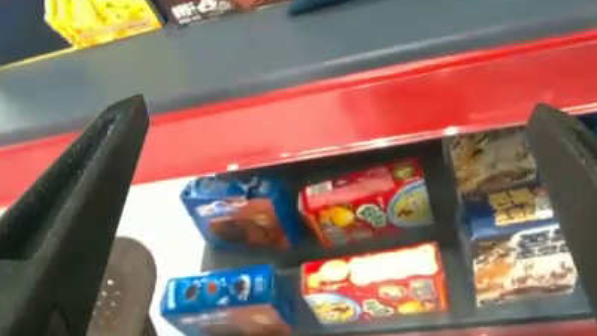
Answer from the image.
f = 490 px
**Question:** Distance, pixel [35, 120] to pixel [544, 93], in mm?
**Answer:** 306 millimeters

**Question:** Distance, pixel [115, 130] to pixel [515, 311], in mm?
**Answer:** 568 millimeters

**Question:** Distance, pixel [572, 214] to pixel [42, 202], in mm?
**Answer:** 108 millimeters

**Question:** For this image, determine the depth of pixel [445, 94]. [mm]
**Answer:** 249 millimeters

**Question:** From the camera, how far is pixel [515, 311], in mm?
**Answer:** 566 millimeters

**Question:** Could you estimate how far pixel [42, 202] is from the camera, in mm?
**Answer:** 91 millimeters

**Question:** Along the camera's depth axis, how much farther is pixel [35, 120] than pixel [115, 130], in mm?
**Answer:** 214 millimeters

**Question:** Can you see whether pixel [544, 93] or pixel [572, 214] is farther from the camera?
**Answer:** Pixel [544, 93]

